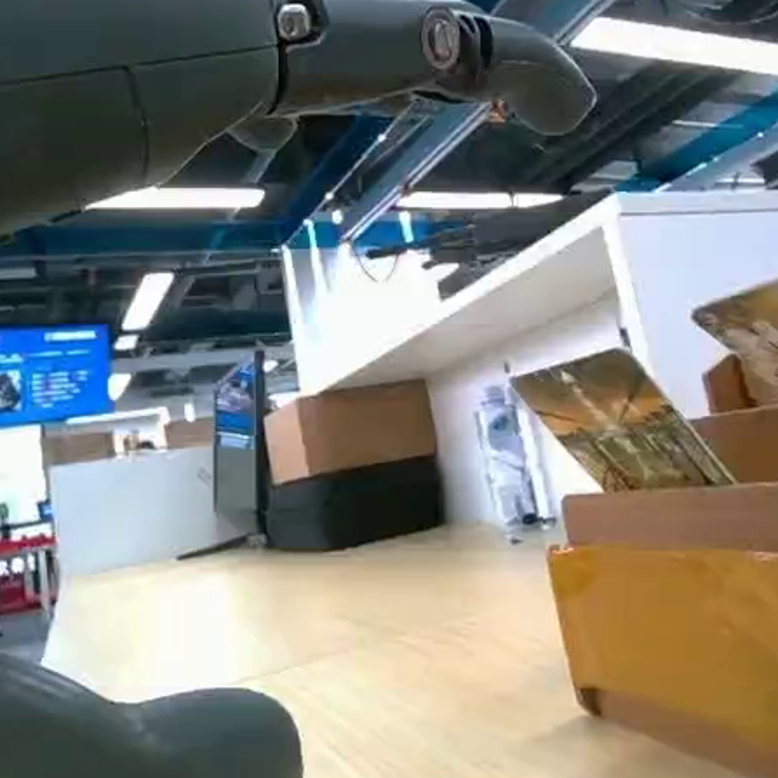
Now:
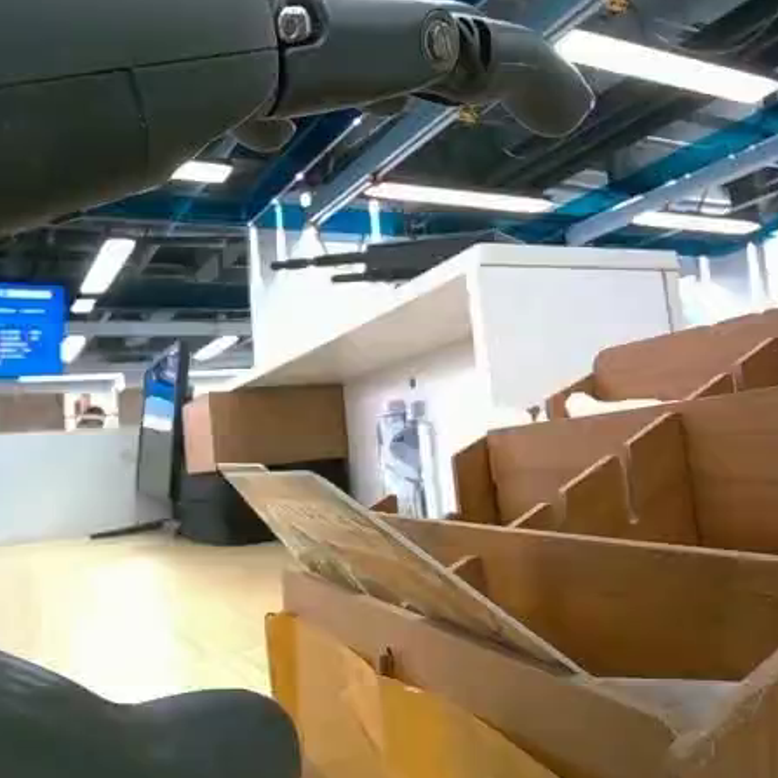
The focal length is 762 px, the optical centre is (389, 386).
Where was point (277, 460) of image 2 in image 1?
[368, 458]
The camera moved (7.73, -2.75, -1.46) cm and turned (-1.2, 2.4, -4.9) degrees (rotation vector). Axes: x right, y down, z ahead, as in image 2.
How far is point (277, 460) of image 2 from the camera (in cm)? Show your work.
In image 1: (368, 458)
Lens distortion: small
Without the rotation = (368, 458) rotated by (1.2, -2.4, 4.9) degrees = (331, 439)
Parallax in x = 331 - 277 = 54 px
Pixels from centre = 331 - 389 = -58 px
Depth = (focal length × move right - pixels from centre × move ahead) / parallax = (762 × 7.73 - (-58) × (-1.46)) / 54 = (5890.26 - 84.68) / 54 = 5805.58 / 54 = 107.5 cm
